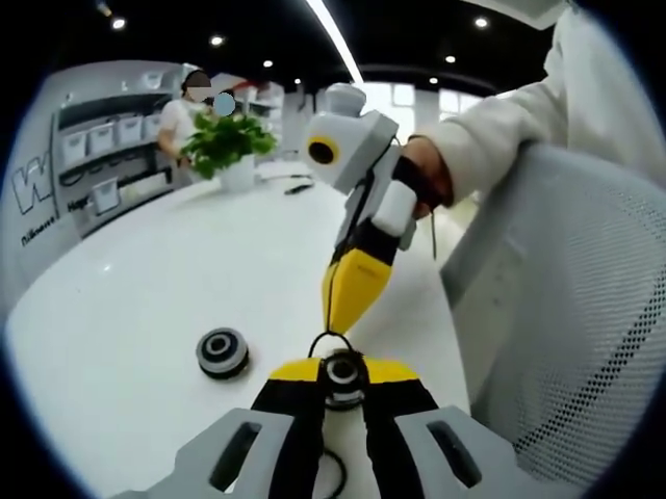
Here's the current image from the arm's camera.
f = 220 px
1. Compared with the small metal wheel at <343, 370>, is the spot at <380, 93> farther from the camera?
yep
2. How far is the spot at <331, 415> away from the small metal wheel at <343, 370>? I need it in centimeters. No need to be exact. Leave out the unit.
3
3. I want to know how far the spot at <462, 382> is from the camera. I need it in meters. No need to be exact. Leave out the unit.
0.13
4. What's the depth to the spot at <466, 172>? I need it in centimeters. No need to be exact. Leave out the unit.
18
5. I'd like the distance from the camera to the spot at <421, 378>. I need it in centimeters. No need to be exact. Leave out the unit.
13
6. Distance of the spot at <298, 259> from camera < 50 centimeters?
yep
